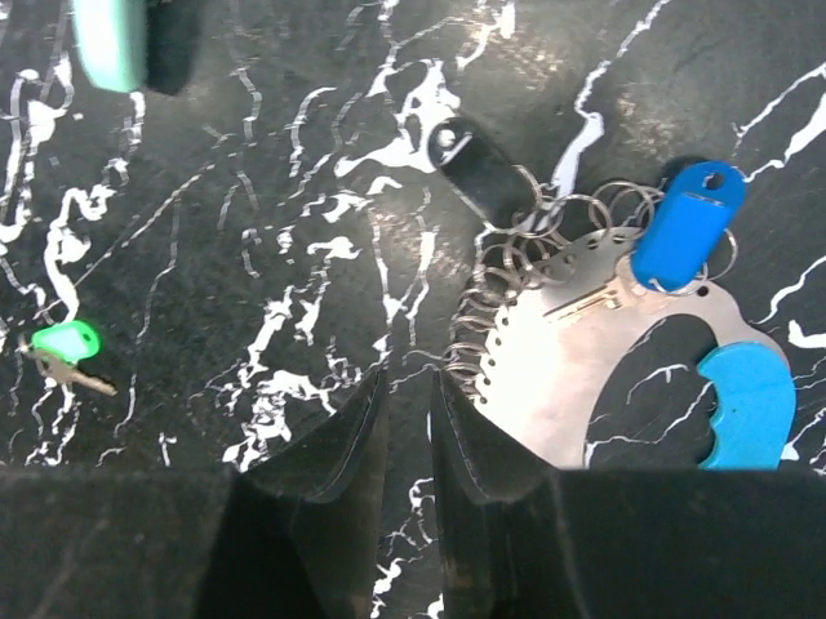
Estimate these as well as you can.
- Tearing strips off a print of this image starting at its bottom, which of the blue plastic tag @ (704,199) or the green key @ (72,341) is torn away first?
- the green key
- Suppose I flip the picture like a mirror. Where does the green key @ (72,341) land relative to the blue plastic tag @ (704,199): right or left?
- right
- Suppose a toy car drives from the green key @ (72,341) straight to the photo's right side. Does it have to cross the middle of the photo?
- yes
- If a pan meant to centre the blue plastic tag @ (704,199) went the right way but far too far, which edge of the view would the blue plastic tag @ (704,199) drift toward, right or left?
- left
